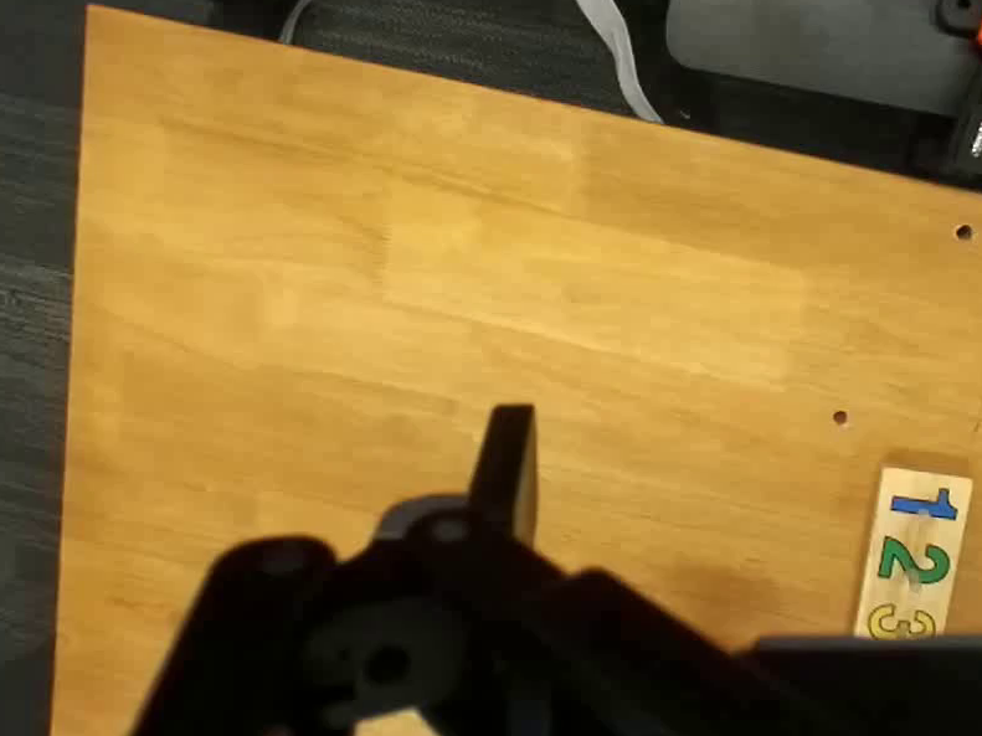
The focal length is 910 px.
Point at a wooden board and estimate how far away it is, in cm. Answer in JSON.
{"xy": [921, 502], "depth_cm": 55.8}
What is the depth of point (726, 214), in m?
0.548
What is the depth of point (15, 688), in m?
1.701
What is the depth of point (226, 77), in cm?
58.3
